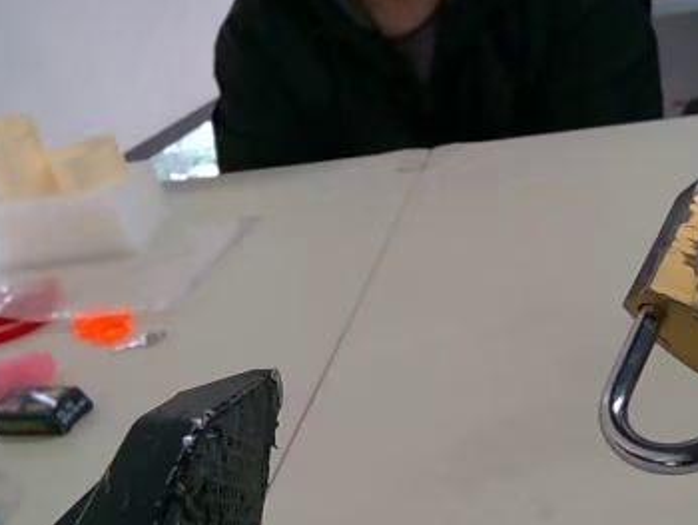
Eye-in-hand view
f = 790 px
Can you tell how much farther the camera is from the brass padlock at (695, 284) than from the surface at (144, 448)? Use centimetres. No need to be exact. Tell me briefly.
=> Roughly 2 centimetres.
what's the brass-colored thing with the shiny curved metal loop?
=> a padlock
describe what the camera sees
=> A pale tabletop with a padlock on the right, a black gripper finger at the bottom, assorted small items and a white container on the left, and a person in dark clothing sitting across the table.
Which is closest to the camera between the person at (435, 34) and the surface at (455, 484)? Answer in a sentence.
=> The closer one is the surface at (455, 484).
